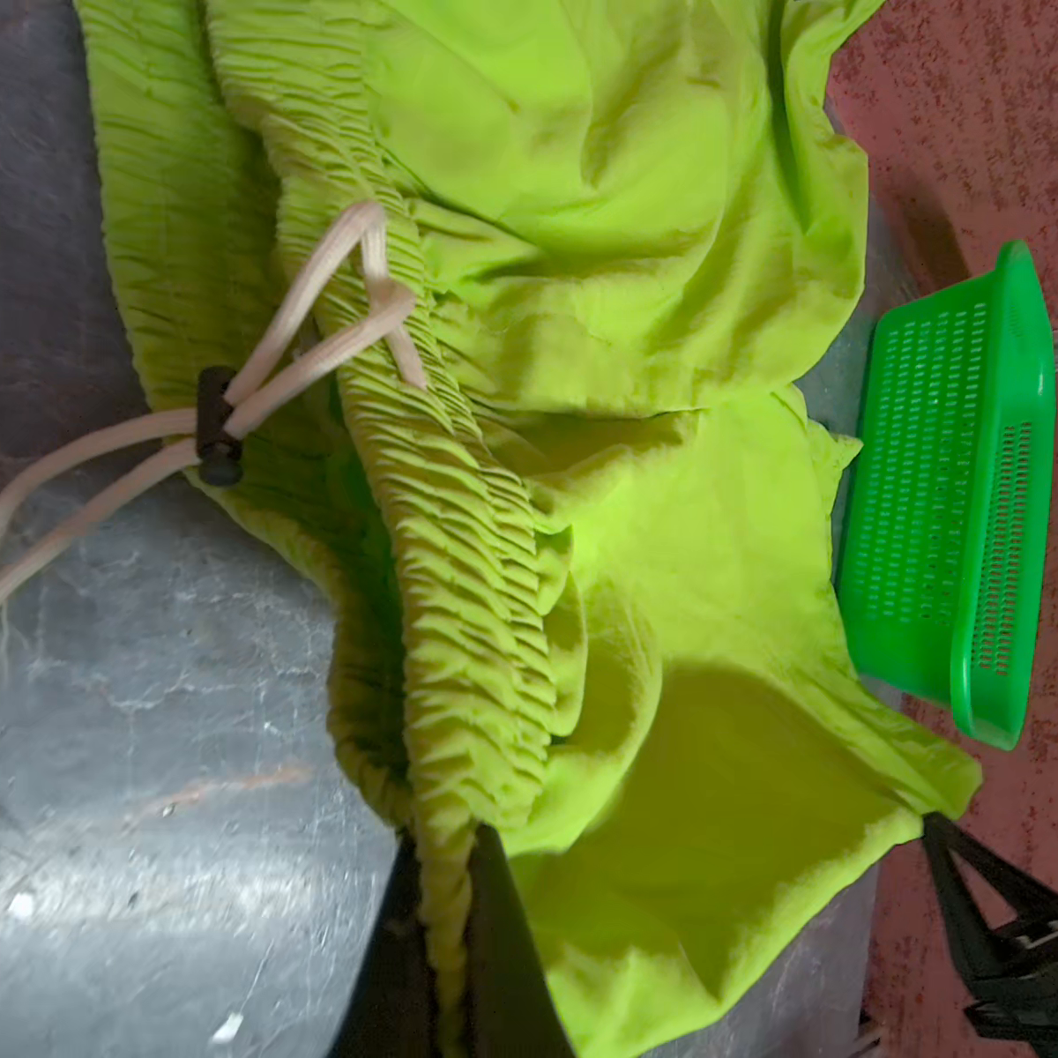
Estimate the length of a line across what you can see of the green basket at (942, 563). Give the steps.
Real span ≈ 31.7 cm
Edge pixels: (927, 698), (973, 279)
Apparent span = sqrt((973 - 927)^2 + (698 - 279)^2) = 422 px
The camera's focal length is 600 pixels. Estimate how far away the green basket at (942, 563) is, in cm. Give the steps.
Depth = focal length * real span / apparent span = 600 * 31.7 / 422 = 45.1 cm
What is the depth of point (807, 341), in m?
0.33
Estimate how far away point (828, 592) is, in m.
0.43
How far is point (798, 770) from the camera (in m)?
0.32
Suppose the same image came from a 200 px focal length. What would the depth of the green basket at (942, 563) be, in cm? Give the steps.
Depth = focal length * real span / apparent span = 200 * 31.7 / 422 = 15.0 cm
